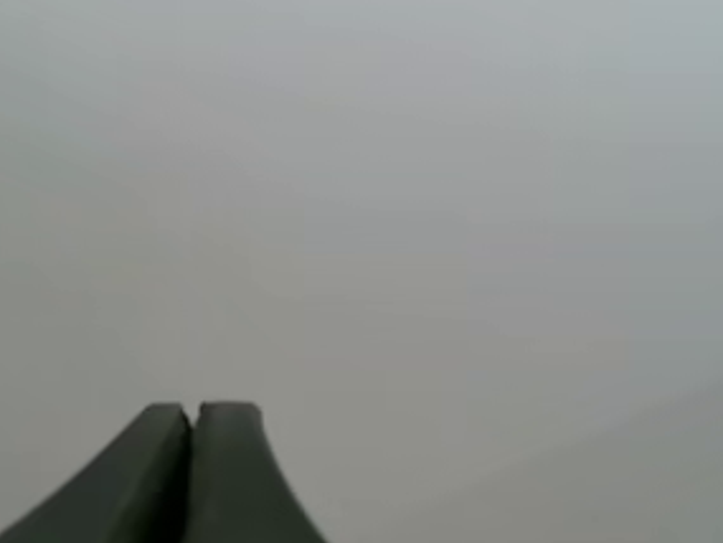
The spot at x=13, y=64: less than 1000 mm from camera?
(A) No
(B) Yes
(B)
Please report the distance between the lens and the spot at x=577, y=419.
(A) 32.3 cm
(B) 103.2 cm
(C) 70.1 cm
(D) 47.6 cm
(D)
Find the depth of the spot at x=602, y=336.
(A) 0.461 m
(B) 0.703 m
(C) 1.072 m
(A)
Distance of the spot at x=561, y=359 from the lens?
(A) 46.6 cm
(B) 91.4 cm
(A)
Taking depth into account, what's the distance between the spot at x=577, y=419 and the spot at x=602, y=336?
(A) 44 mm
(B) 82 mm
(A)
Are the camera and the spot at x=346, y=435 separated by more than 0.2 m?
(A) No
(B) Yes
(B)
